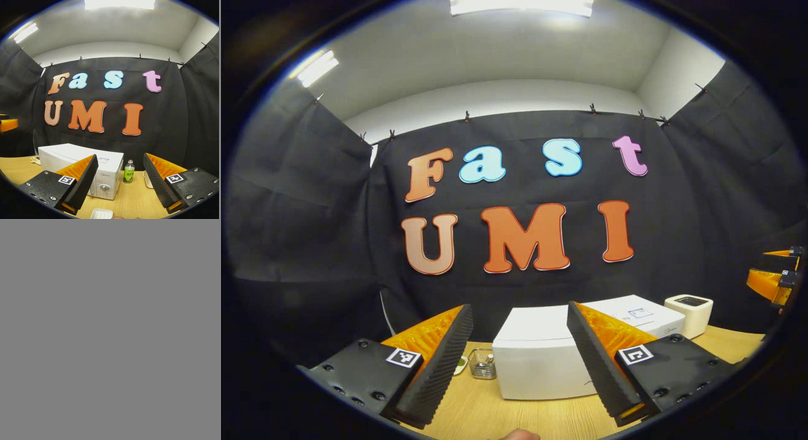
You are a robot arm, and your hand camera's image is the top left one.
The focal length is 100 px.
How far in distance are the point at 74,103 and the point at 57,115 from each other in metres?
0.22

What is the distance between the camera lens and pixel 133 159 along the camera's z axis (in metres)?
0.69

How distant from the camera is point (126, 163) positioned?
688 mm

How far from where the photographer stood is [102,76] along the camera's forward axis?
2.955 feet

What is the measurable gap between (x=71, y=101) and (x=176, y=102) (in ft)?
3.22

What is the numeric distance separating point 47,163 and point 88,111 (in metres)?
0.59

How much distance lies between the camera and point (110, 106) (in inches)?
32.34

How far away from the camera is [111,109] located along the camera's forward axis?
81.4 centimetres

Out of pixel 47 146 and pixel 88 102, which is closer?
pixel 47 146

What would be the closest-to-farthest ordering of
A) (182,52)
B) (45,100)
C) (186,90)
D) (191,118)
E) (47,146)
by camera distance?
(47,146) → (191,118) → (186,90) → (45,100) → (182,52)

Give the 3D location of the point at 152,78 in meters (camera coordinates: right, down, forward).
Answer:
(0.407, -0.350, 0.825)

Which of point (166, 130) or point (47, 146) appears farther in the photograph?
point (166, 130)

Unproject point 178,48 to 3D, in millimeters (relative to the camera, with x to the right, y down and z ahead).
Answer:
(1374, -1488, 1200)

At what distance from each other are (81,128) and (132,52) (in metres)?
1.60

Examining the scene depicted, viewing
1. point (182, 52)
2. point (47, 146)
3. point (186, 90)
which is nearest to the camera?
point (47, 146)

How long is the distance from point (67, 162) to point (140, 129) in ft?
1.99

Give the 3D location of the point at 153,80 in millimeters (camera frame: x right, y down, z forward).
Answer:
(408, -318, 817)

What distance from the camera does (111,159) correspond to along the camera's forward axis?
0.41 metres

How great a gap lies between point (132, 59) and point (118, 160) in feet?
3.49

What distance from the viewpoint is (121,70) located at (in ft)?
2.93

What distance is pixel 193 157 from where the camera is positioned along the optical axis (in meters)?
0.48

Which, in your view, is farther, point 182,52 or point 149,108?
point 182,52

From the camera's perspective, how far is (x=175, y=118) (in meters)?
0.69
